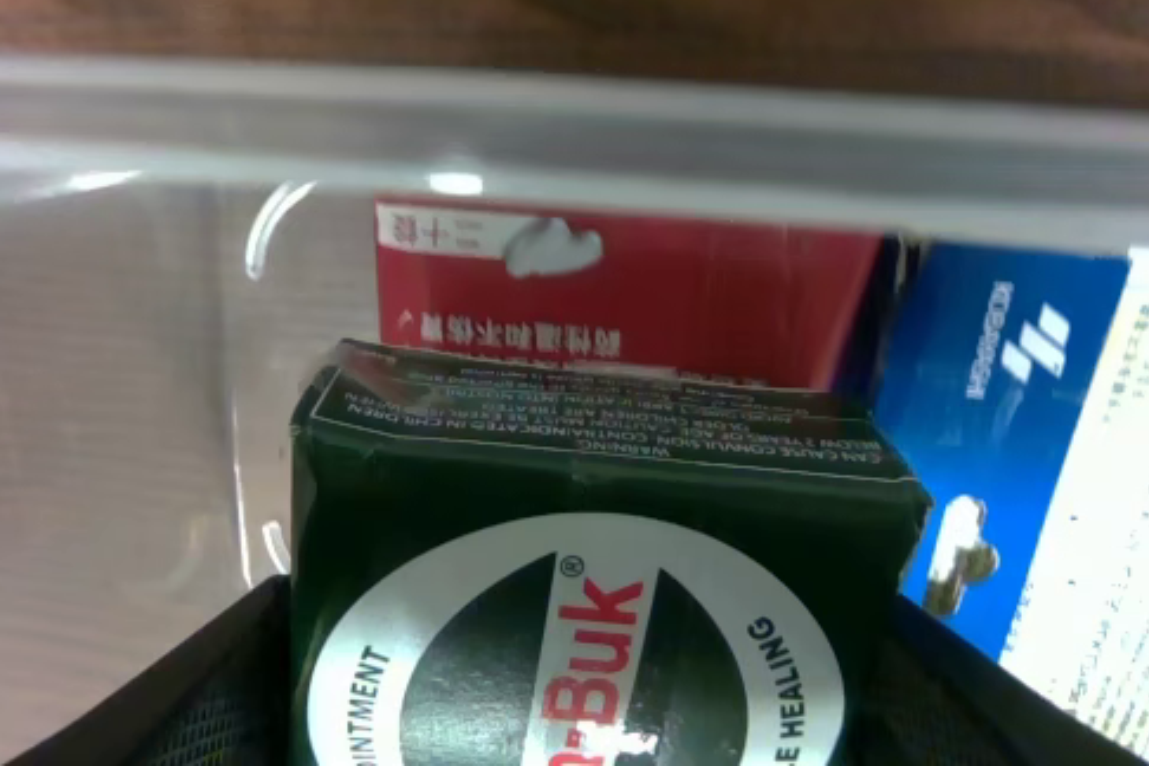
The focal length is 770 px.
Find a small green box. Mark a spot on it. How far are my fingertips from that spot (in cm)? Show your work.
Where the fingertips would meet: pixel (541, 614), depth ≈ 9.5 cm
Small green box: pixel (604, 549), depth ≈ 6.9 cm
Ahead = object depth − fingertip depth = 6.9 − 9.5 = -2.6 cm
Right of the fingertips ≈ 0.6 cm
Down from the fingertips ≈ -1.5 cm
Distance = √(ahead² + right² + down²) = √((-2.6)² + 0.6² + (-1.5)²) = 3.1 cm
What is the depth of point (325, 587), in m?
0.071
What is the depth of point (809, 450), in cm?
7.4
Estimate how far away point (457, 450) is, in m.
0.068
